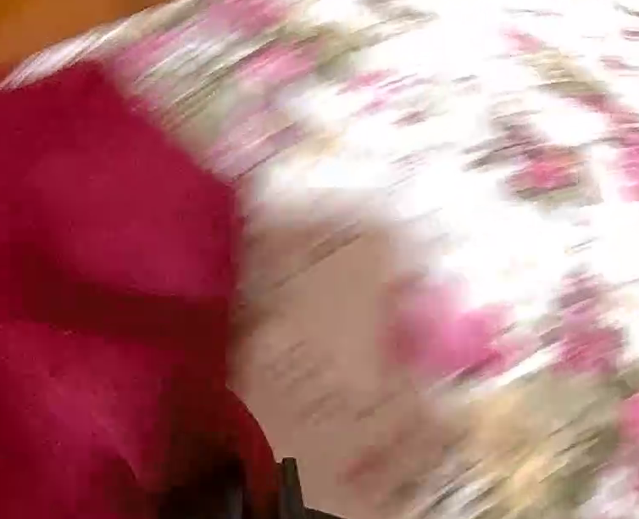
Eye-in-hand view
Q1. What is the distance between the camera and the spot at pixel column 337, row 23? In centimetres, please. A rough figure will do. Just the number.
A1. 51

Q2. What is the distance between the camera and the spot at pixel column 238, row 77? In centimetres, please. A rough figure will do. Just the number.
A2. 44

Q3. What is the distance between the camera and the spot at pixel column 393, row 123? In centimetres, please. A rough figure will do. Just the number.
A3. 41

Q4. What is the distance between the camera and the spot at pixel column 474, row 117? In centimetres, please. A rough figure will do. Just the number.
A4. 42

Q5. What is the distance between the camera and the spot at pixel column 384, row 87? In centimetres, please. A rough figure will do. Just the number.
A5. 44

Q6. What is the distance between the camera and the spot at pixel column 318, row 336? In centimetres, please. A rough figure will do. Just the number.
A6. 28

